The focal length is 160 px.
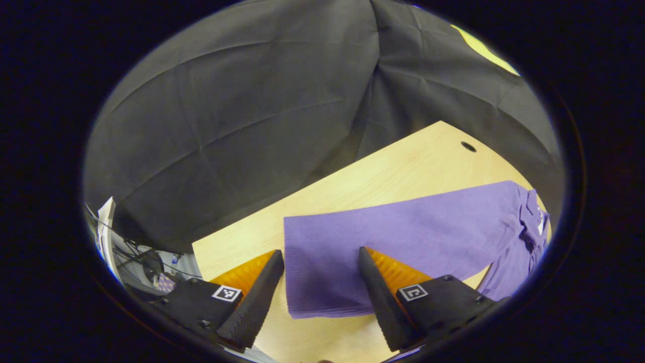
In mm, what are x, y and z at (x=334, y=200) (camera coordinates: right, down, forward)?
(18, 23, 222)

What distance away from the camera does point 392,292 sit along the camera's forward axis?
7.1cm

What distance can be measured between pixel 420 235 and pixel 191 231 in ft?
2.876

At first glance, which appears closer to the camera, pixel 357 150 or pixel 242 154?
pixel 242 154

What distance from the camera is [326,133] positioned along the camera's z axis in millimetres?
689

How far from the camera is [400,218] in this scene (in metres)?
0.184

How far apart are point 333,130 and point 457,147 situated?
52.6 centimetres

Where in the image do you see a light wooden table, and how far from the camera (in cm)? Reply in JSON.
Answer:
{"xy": [403, 166], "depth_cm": 28.1}

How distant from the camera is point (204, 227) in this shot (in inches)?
23.75

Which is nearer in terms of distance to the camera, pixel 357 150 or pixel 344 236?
pixel 344 236

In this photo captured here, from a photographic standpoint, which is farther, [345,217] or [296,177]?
[296,177]

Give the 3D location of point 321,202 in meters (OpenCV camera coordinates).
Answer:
(0.000, 0.025, 0.219)

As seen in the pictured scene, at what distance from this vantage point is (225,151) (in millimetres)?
484

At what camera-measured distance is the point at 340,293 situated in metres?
0.122

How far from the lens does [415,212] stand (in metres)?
0.188

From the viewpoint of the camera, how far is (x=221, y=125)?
1.382 ft

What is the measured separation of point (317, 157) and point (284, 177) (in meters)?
0.187

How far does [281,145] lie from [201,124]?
32.5 centimetres
